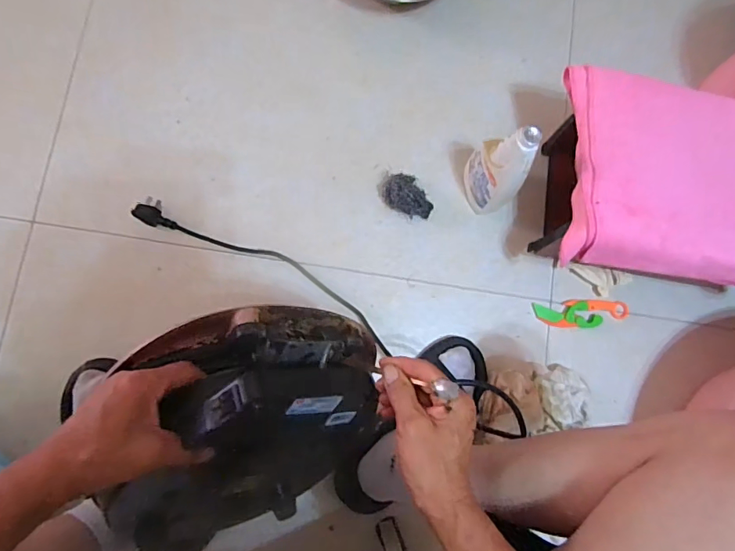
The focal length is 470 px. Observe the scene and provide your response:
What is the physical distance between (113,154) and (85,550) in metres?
0.554

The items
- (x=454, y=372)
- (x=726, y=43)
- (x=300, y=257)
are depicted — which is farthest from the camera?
(x=726, y=43)

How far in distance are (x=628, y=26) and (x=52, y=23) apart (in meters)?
0.983

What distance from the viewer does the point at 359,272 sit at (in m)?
0.750

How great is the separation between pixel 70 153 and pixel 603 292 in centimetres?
88.1

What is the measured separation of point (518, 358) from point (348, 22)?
0.628 m

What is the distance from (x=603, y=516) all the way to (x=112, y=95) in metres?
0.874

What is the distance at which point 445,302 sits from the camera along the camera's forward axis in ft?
2.495

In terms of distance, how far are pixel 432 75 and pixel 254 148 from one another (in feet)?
1.094

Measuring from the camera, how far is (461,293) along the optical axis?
2.500 feet

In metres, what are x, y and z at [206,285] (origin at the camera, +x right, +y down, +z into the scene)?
(-0.249, 0.015, 0.757)

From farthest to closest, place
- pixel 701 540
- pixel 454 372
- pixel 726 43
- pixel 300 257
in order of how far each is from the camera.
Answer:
1. pixel 726 43
2. pixel 300 257
3. pixel 454 372
4. pixel 701 540

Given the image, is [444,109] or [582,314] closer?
[582,314]

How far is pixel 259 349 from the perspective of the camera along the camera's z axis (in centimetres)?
45.8

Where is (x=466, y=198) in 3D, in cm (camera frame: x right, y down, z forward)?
(16.5, -12.7, 76.7)

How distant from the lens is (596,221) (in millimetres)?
577

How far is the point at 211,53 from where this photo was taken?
80.3 cm

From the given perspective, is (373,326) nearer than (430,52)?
Yes

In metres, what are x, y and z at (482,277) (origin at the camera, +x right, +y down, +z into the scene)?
(0.191, 0.003, 0.765)

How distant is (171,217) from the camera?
29.95 inches

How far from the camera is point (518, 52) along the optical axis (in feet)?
2.755

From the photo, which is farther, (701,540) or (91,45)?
(91,45)

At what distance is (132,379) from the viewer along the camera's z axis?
0.417 metres
